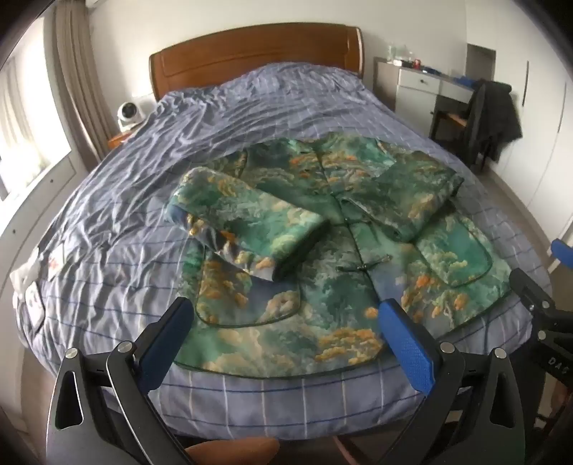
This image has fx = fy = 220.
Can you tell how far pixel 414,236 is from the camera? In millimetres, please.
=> Approximately 321 millimetres.
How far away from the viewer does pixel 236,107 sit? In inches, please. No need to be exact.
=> About 43 inches.
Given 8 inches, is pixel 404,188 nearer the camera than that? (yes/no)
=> No.
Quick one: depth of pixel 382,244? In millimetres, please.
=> 321 millimetres.
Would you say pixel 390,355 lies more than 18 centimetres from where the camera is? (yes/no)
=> Yes.
